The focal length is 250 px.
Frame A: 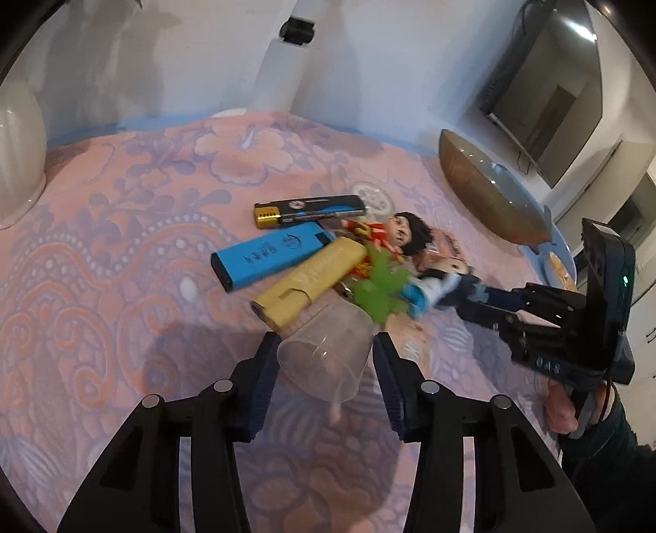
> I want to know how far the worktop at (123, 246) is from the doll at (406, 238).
190 mm
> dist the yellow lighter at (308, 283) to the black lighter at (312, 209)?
61 mm
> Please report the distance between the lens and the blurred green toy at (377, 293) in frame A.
152 mm
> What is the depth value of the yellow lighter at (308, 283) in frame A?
139 mm
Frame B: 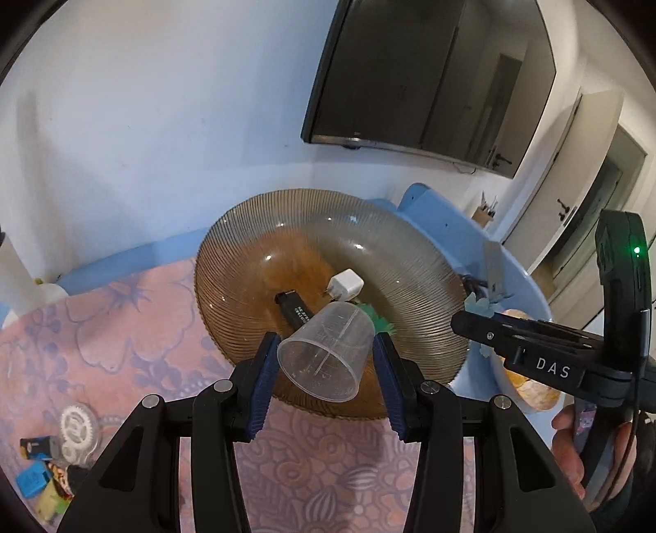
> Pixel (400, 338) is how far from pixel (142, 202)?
344 mm
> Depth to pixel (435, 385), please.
72 mm
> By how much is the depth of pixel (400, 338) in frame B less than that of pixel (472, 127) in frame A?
207 mm
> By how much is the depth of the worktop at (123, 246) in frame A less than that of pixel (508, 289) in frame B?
244 mm
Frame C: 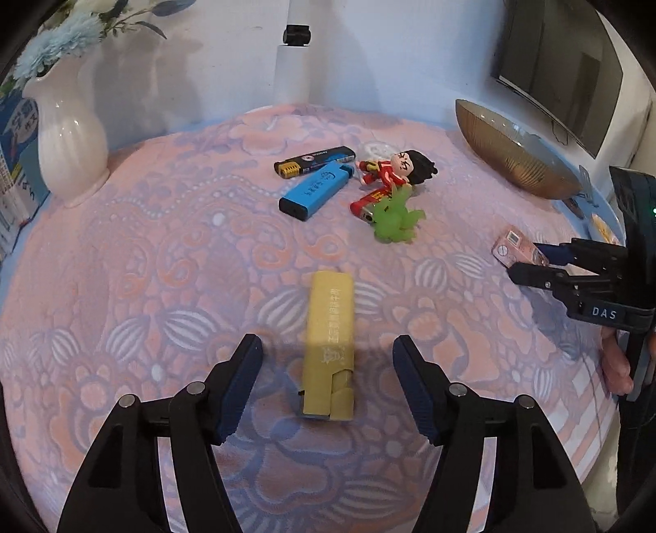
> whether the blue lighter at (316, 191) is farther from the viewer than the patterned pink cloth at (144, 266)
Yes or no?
Yes
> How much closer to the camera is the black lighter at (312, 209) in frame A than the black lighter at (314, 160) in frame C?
42 mm
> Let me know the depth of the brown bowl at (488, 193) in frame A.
264 mm
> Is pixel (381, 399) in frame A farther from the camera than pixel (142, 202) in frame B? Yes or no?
No
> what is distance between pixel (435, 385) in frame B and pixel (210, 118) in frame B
310 mm
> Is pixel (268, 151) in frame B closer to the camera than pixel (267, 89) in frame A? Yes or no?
No
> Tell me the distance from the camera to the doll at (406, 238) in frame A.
173 mm
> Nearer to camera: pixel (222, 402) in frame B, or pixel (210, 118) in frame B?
Pixel (222, 402) in frame B
